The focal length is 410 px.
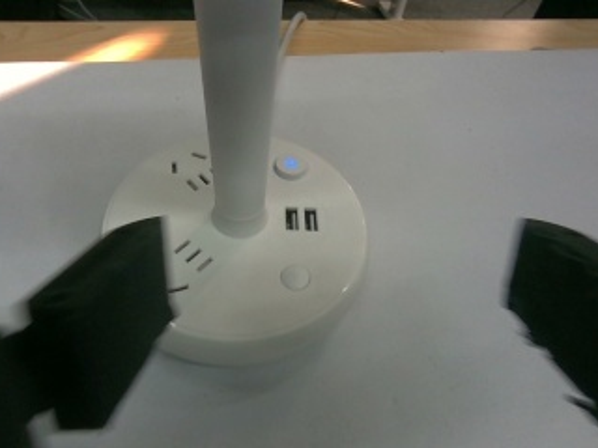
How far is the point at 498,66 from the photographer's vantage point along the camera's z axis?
349mm

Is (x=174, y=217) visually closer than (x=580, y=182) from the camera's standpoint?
Yes

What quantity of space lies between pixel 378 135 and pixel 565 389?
17.6cm

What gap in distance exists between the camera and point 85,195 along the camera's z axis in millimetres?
215

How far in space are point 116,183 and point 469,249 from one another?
0.197 m

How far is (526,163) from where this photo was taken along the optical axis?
0.898ft

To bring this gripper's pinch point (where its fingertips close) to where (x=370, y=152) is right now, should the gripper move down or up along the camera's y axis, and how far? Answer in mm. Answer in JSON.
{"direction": "up", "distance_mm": 54}

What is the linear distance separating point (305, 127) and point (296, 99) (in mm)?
31

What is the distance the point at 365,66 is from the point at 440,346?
0.754ft

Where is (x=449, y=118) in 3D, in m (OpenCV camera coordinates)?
(0.110, -0.077, 0.294)

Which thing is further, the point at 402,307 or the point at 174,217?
the point at 402,307

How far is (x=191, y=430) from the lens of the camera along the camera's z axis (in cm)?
15.3

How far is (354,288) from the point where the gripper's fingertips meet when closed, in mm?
60

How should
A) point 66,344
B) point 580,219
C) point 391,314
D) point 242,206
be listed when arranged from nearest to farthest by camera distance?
point 66,344
point 242,206
point 391,314
point 580,219

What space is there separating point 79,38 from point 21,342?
1.174ft

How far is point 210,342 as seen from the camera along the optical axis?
5.83 inches

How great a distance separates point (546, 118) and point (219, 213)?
0.275m

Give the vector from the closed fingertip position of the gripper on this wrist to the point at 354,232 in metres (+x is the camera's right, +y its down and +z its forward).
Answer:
(0.015, -0.004, 0.070)

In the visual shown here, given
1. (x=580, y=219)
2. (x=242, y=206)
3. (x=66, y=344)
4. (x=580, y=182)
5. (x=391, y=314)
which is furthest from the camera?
(x=580, y=182)

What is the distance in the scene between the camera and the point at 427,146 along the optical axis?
0.890 ft

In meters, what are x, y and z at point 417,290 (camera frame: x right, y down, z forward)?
(0.059, 0.033, 0.202)

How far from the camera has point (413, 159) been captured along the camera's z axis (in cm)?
26.2

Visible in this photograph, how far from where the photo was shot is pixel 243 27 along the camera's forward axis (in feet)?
0.343

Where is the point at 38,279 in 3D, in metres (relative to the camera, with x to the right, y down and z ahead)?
(-0.118, 0.025, 0.183)

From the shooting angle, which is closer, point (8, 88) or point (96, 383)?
point (96, 383)

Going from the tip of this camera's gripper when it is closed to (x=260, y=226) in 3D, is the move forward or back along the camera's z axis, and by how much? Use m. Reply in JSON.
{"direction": "forward", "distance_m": 0.062}

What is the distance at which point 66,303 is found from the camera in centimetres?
6.3
